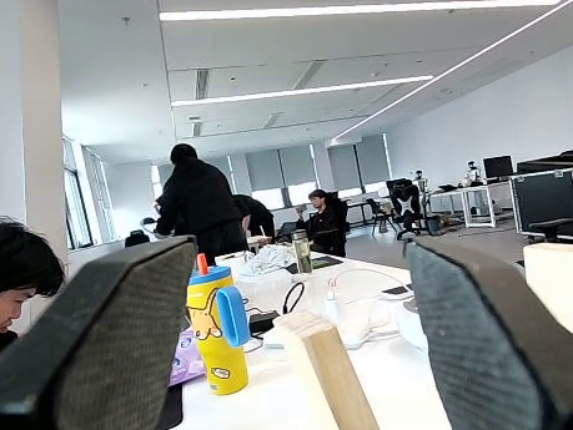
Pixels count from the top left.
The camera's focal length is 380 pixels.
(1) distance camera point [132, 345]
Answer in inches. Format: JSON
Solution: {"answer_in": 2.7}
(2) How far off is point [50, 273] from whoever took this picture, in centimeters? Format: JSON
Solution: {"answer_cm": 91.3}
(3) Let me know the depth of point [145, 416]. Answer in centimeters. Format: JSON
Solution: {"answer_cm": 7.3}
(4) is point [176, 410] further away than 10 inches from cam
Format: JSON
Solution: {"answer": true}
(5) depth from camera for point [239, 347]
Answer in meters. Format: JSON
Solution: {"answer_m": 0.605}
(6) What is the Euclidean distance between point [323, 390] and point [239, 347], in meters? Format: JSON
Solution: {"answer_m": 0.480}
